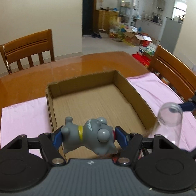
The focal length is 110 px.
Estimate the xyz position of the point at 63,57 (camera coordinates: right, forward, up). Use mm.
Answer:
(-659, 2028, 809)

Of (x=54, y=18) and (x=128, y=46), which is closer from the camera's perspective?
(x=54, y=18)

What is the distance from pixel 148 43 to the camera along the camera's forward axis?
9.510 ft

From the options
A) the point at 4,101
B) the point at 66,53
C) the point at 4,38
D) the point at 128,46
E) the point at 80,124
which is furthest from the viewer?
the point at 128,46

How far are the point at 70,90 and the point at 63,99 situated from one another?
0.042 meters

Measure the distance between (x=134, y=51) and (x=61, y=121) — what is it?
276.8 cm

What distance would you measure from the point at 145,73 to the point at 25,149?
580mm

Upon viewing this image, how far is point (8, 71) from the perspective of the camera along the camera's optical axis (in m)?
0.572

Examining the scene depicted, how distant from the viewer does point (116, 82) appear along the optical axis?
0.414 metres

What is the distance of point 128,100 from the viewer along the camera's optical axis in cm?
36.9

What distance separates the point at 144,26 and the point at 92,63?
4636 mm

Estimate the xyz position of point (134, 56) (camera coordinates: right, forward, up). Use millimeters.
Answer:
(597, 1684, 681)

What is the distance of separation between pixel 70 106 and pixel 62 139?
22.9cm

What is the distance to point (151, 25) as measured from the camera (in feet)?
11.118

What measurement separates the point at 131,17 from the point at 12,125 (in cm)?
439.7

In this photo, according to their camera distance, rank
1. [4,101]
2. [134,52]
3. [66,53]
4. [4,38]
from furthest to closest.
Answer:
1. [134,52]
2. [66,53]
3. [4,38]
4. [4,101]

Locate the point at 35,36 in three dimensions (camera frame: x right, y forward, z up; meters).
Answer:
(-0.411, 0.583, 0.416)

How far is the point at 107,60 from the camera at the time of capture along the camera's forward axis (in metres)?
0.585

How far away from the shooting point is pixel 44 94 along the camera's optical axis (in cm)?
38.1

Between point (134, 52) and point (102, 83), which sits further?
point (134, 52)

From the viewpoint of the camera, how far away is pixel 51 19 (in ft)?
4.548

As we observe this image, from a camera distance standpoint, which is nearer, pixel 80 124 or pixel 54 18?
pixel 80 124

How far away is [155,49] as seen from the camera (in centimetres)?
164.3
